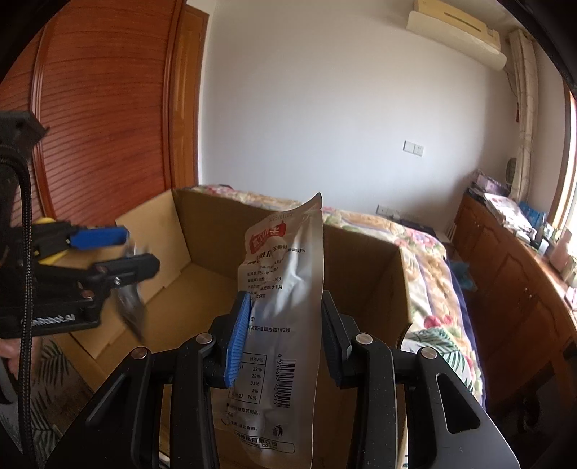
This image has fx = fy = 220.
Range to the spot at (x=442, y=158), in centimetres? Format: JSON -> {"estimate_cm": 138}
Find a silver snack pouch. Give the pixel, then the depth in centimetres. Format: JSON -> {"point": [285, 274], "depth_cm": 12}
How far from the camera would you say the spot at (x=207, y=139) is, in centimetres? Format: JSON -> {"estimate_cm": 193}
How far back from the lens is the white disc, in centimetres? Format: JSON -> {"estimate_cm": null}
